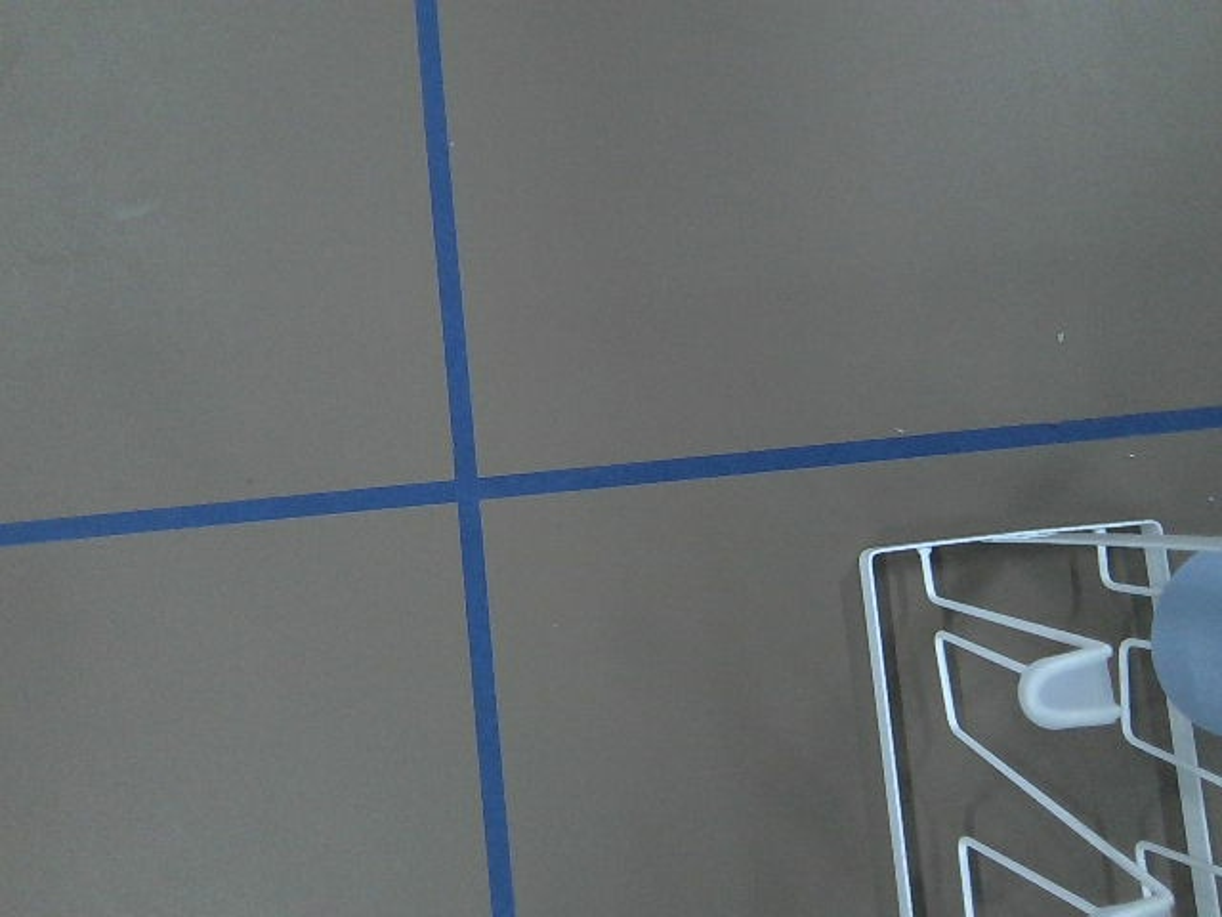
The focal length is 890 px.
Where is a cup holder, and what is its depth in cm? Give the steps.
Pixel: (1041, 694)
Edge pixels: (1017, 696), (1112, 683)
Span in pixels = √((1112 − 1017)² + (696 − 683)²) = 96 px
Actual span ≈ 2.6 cm
Distance = focal length × actual span / span in pixels = 890 × 2.6 / 96 = 24.1 cm
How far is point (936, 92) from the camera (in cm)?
41.5
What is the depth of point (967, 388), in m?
0.41
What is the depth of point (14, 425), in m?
0.40
